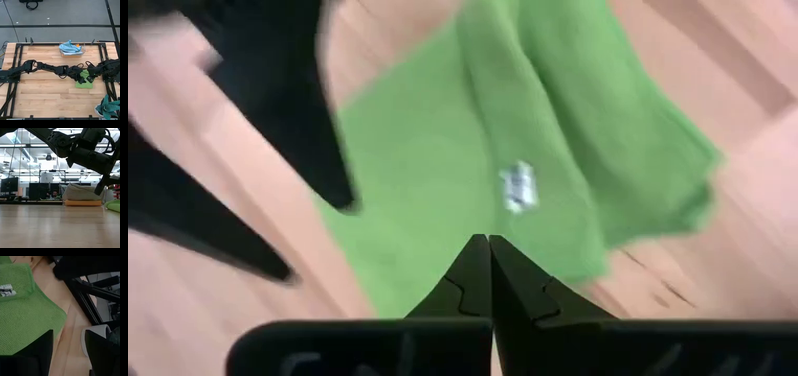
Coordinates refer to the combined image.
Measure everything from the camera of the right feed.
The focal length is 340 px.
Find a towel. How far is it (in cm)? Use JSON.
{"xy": [443, 178], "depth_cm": 20.6}
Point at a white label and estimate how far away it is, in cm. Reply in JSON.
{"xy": [518, 188], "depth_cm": 19.0}
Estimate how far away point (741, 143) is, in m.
0.170
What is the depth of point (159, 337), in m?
0.274
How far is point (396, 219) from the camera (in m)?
0.217
